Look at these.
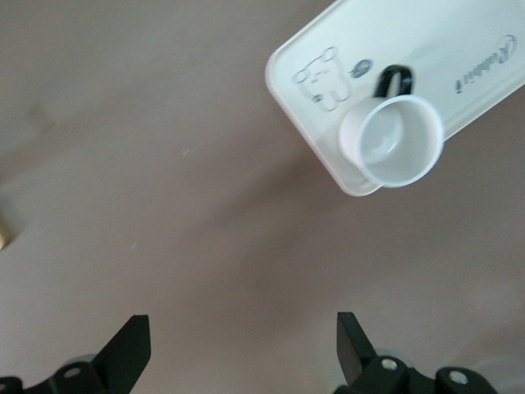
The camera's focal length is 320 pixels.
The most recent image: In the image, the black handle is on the right.
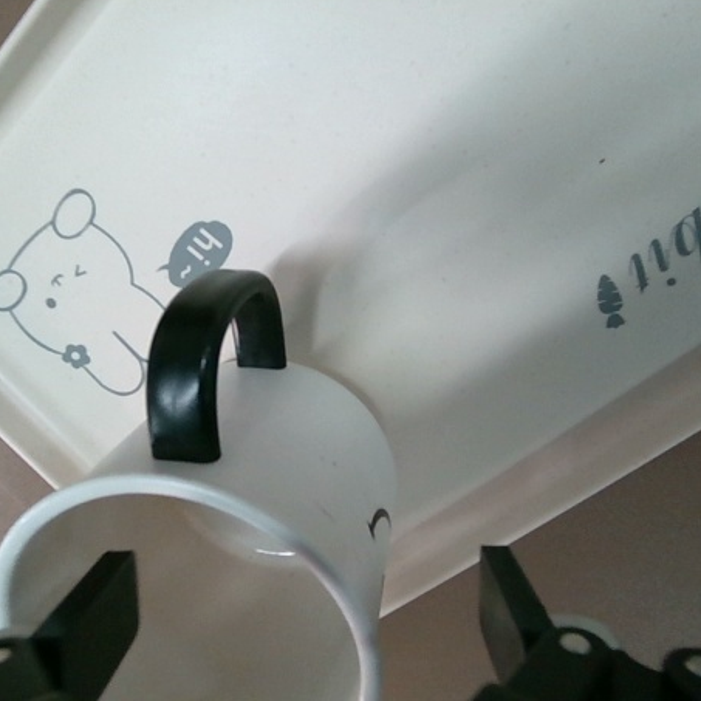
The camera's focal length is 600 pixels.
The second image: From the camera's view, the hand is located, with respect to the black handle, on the right.
